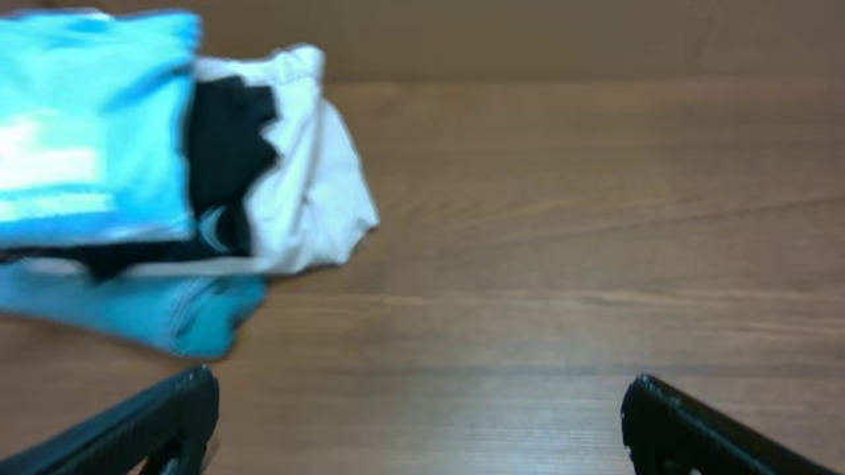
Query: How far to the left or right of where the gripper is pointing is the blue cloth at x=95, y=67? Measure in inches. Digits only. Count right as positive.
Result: -10.2
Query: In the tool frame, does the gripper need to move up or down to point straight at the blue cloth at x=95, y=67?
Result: up
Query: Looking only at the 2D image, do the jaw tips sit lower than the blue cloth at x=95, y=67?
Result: yes
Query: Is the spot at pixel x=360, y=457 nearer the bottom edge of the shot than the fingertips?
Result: yes
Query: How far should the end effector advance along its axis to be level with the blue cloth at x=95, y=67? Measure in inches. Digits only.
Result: 11.3
